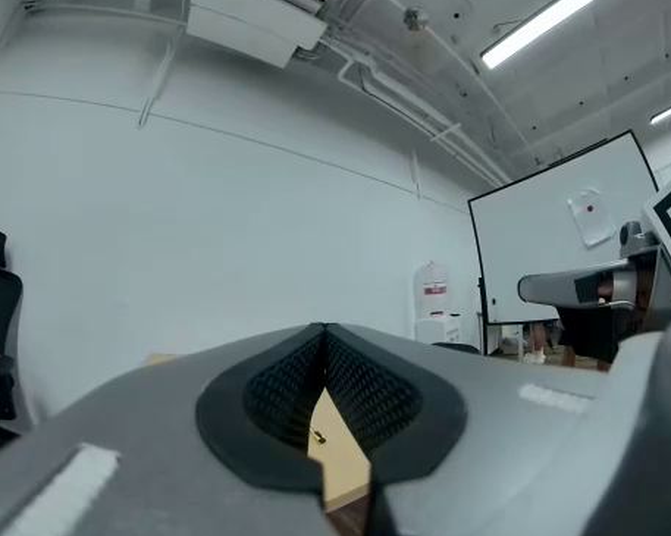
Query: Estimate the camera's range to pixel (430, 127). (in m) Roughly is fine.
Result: 1.83 m
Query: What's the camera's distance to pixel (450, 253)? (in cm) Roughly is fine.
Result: 239 cm
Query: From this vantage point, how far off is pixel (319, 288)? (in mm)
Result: 1413 mm
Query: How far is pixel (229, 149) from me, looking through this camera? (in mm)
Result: 1137 mm
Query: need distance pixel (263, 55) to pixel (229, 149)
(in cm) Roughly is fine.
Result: 81 cm
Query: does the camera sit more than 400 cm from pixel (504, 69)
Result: no
